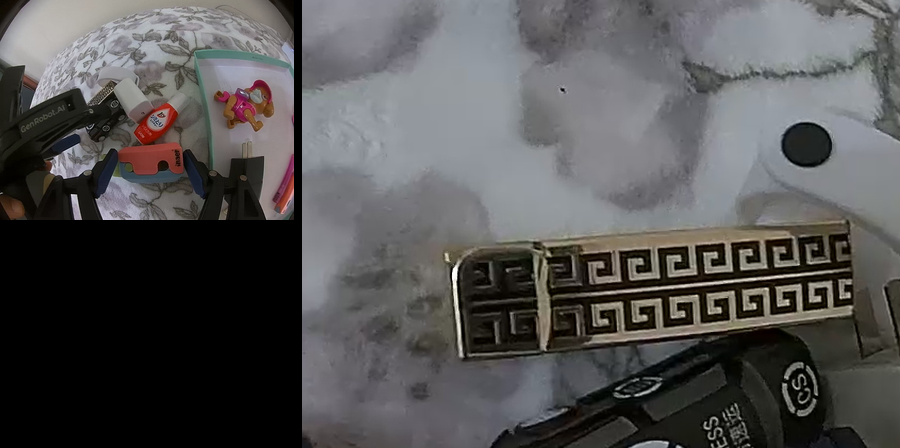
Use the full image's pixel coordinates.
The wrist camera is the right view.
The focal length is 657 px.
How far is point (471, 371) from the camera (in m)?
0.127
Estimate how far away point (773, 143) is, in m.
0.117
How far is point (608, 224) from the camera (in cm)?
13.9
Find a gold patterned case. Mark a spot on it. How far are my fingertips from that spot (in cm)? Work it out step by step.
Where the fingertips would meet: pixel (553, 425), depth ~ 13.1 cm
Gold patterned case: pixel (653, 301), depth ~ 11.9 cm
Forward = object depth - fingertip depth = 11.9 - 13.1 = -1.2 cm
Right of the fingertips ~ 1.8 cm
Down from the fingertips ~ -2.6 cm
Straight-line distance = sqrt(forward**2 + right**2 + down**2) = sqrt((-1.2)**2 + 1.8**2 + (-2.6)**2) = 3.4 cm
